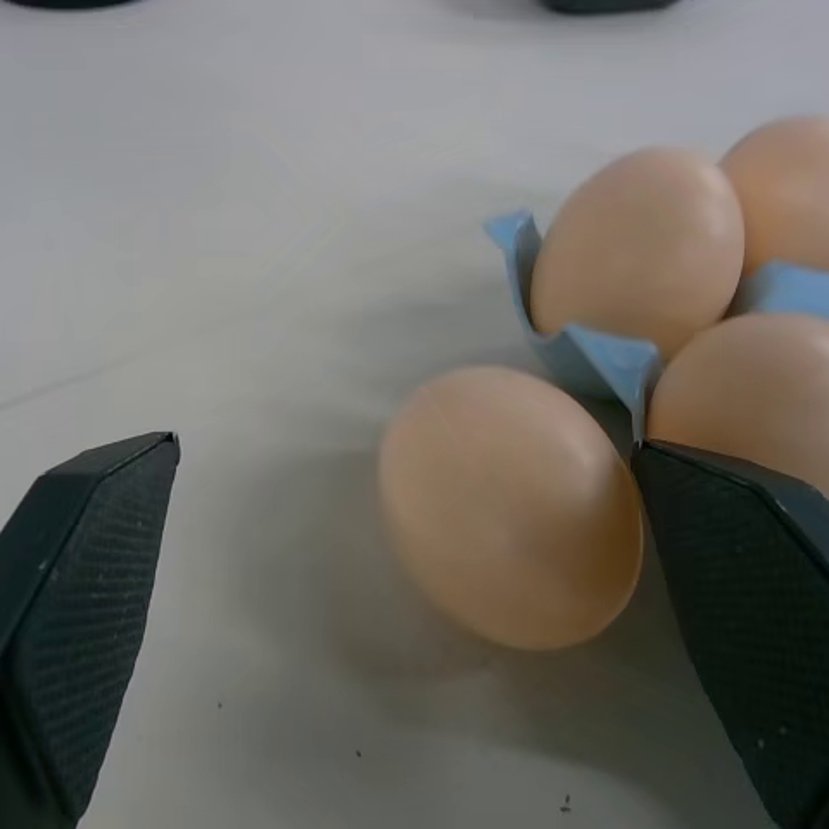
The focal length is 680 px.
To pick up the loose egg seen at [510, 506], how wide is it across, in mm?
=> Just about 46 mm.
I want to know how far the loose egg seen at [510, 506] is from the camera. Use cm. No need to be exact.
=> About 9 cm from the camera.
